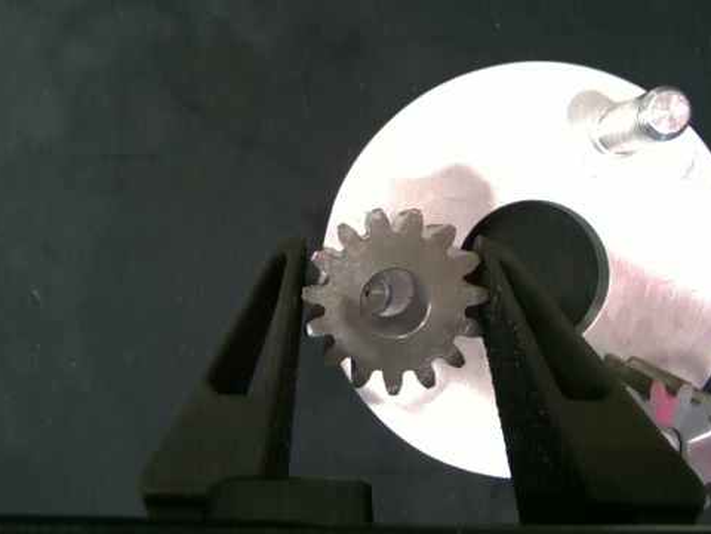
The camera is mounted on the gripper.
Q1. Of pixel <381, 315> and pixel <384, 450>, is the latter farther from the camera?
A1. yep

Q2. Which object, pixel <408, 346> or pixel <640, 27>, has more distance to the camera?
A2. pixel <640, 27>

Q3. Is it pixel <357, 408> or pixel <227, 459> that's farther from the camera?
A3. pixel <357, 408>

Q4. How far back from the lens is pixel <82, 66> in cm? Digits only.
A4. 15.8

